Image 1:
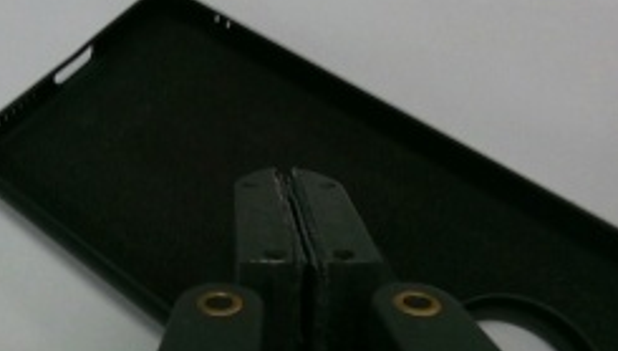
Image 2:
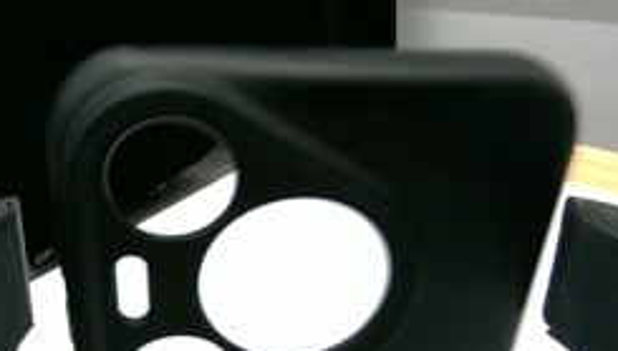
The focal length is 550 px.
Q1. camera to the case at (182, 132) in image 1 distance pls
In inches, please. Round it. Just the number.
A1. 6

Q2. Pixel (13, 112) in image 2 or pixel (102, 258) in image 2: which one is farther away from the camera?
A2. pixel (13, 112) in image 2

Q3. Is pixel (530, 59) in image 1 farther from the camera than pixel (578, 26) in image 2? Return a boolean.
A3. false

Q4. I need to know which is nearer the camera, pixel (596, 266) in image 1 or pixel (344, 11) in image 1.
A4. pixel (596, 266) in image 1

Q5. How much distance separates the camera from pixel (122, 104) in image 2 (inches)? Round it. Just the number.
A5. 3

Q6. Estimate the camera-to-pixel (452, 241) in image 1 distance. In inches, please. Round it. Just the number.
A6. 5

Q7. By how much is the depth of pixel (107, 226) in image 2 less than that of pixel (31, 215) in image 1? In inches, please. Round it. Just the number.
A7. 2

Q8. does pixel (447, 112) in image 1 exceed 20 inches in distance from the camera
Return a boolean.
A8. false

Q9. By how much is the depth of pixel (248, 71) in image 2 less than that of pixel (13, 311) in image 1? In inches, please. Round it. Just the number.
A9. 2

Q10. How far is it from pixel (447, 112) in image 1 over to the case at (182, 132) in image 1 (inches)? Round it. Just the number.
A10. 3

